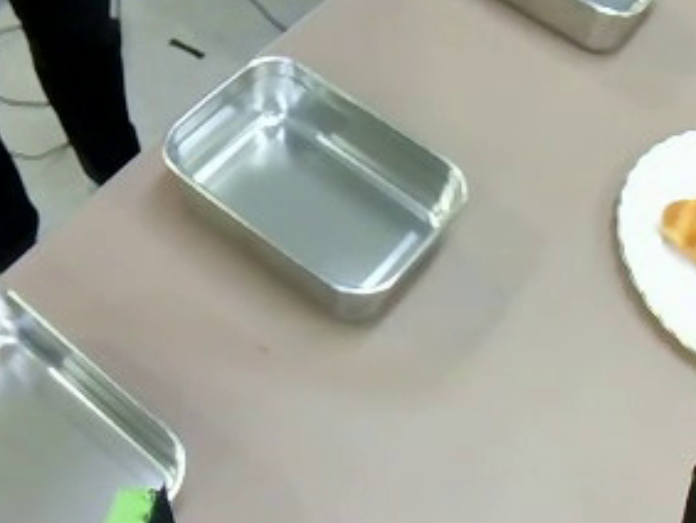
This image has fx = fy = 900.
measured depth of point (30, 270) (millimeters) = 581
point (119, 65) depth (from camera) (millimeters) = 1373
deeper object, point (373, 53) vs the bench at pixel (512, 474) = point (373, 53)
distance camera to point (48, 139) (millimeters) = 1764
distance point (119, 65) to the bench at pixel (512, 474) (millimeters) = 1053
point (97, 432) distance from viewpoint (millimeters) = 526
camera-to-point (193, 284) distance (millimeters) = 590
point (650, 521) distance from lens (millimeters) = 530
